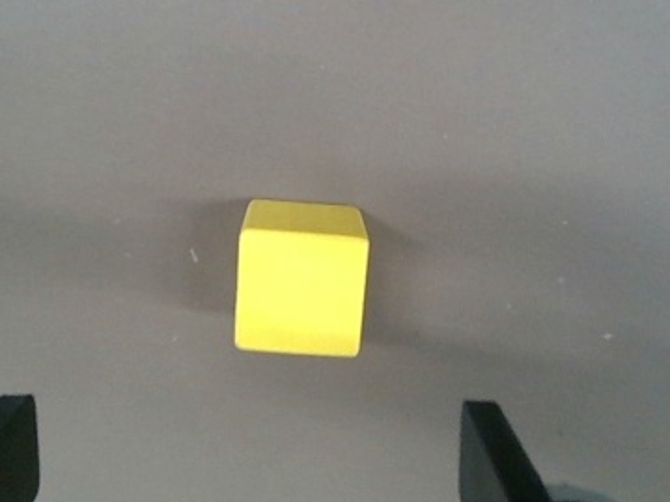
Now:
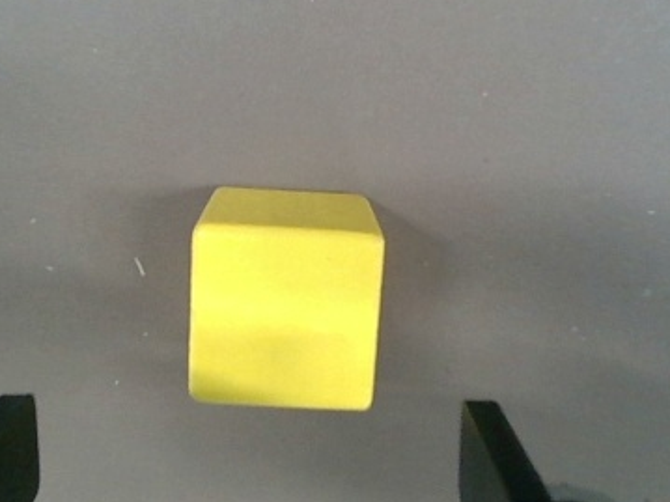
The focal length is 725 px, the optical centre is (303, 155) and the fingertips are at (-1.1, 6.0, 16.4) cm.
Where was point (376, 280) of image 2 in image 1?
[362, 271]
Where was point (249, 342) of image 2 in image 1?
[276, 310]
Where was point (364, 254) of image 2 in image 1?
[355, 252]
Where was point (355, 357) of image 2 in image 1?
[347, 320]
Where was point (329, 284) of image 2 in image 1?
[330, 273]
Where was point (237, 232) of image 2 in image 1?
[269, 235]
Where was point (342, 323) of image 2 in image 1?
[339, 298]
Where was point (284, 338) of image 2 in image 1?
[300, 308]
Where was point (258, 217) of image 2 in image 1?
[282, 224]
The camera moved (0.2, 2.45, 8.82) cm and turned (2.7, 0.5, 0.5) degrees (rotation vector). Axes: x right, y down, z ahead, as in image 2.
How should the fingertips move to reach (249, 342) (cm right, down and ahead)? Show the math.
Same point in image 1: (276, 310)
Lens distortion: small
With the camera's turn undone = (276, 310) rotated by (-2.7, -0.5, -0.5) degrees = (271, 346)
Disparity in x = 271 − 249 = 22 px
Pixels from centre = 271 − 303 = -32 px
Depth = (focal length × move right − pixels from centre × move ahead) ÷ disparity = (725 × 0.2 − (-32) × 8.82) ÷ 22 = (145 − (-282.24)) ÷ 22 = 427.24 ÷ 22 = 19.4 cm
Right of the camera = (x − centre x) × depth ÷ focal length = (249 − 303) × 19.4 ÷ 725 = -1.4 cm
Down from the camera = (y − centre y) × depth ÷ focal length = (342 − 155) × 19.4 ÷ 725 = 5.0 cm
Offset = (right, down, depth) − fingertips = (-1.4, 5.0, 19.4) − (-1.1, 6.0, 16.4) = (-0.3, -1.0, 3.0) cm
Between the fingers? no
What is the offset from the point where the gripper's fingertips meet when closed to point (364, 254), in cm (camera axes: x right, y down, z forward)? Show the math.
Same point in image 1: (355, 252)
Lens distortion: small
With the camera's turn undone = (355, 252) rotated by (-2.7, -0.5, -0.5) degrees = (350, 287)
Disparity in y = 287 − 254 = 33 px
Pixels from centre = 287 − 155 = 132 px
Depth = (focal length × move down − pixels from centre × move ahead) ÷ disparity = (725 × 2.45 − 132 × 8.82) ÷ 33 = (1776.25 − 1164.24) ÷ 33 = 612.01 ÷ 33 = 18.5 cm
Right of the camera = (x − centre x) × depth ÷ focal length = (364 − 303) × 18.5 ÷ 725 = 1.6 cm
Down from the camera = (y − centre y) × depth ÷ focal length = (254 − 155) × 18.5 ÷ 725 = 2.5 cm
Offset = (right, down, depth) − fingertips = (1.6, 2.5, 18.5) − (-1.1, 6.0, 16.4) = (2.7, -3.5, 2.1) cm
Between the fingers? no
